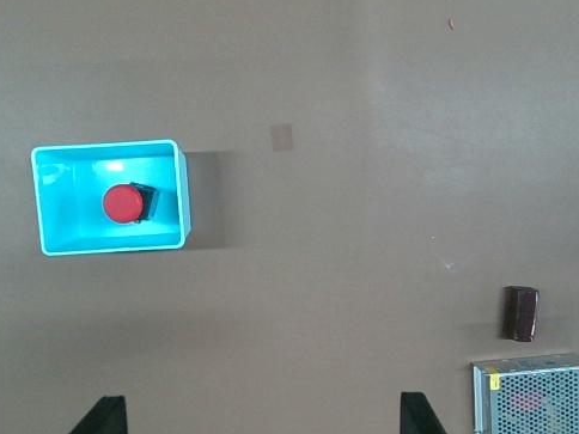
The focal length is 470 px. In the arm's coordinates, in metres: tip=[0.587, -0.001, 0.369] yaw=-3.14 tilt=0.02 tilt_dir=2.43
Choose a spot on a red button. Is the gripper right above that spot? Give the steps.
Red button: pixel (122, 200)
Spot straight below the gripper: (281, 250)
Gap right in the picture: about -0.153 m
Gap up in the picture: about 0.064 m
Picture right, in the arm's axes = (cos(yaw), sin(yaw)) = (cos(-3.14), sin(-3.14)) = (-1.000, -0.002)
Picture up, in the arm's axes = (-sin(yaw), cos(yaw)) = (0.002, -1.000)
Move = gap right * picture right + gap up * picture up = -0.153 * (-1.000, -0.002) + 0.064 * (0.002, -1.000) = (0.153, -0.064) m
Target = tip + move = (0.587, -0.001) + (0.153, -0.064) = (0.740, -0.065) m
Distance to move = sqrt(0.153^2 + (-0.064)^2) = 0.166 m
Lined up (within 0.02 m)? 0.166 >= 0.02, so no
